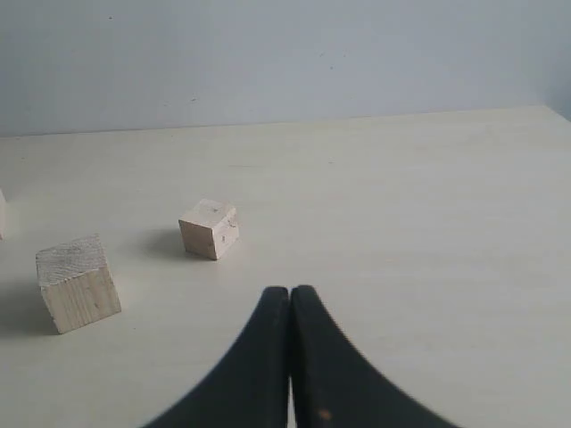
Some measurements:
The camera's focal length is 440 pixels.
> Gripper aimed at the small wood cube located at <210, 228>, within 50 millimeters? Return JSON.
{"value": false}
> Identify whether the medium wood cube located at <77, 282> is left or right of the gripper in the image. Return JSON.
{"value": "left"}
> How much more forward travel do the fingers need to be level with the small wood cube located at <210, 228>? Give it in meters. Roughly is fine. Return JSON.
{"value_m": 0.26}
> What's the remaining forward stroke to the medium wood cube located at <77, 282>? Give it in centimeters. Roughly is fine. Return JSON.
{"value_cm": 20}
